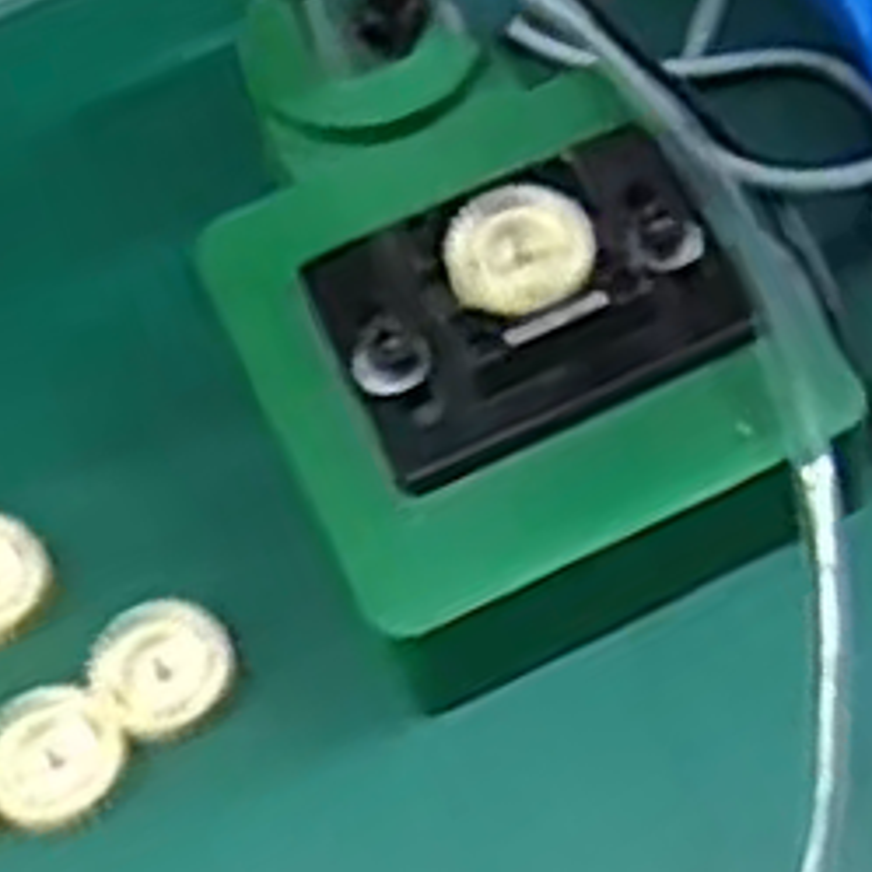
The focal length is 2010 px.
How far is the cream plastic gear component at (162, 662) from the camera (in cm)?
47.1
